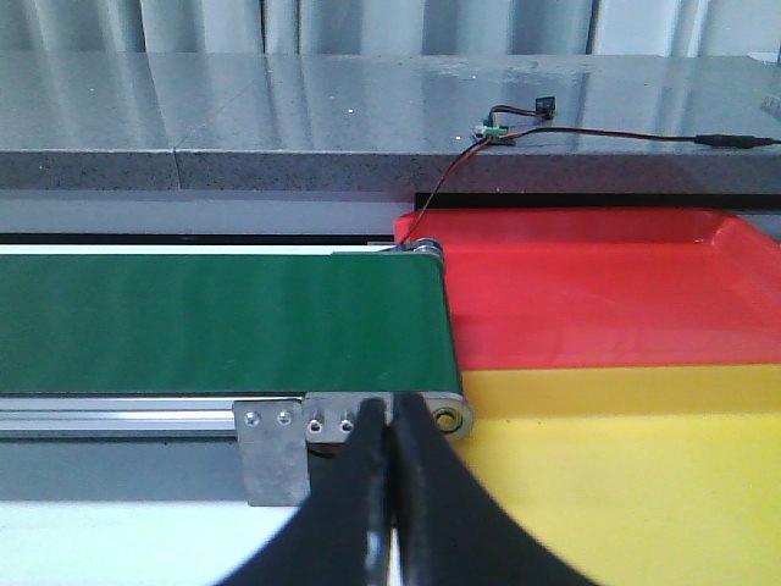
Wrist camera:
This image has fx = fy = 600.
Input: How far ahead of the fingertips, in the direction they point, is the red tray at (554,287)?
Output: Approx. 38.0 cm
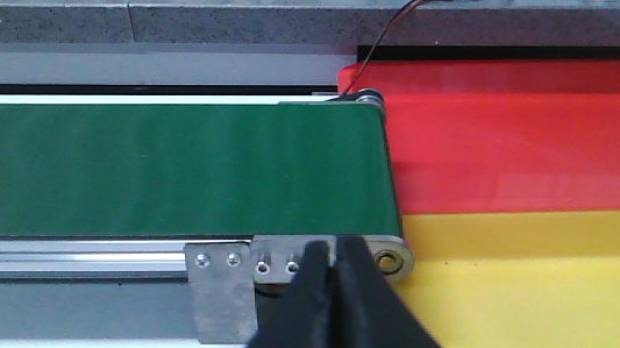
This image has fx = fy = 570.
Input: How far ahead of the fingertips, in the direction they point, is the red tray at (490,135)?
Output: Approx. 38.0 cm
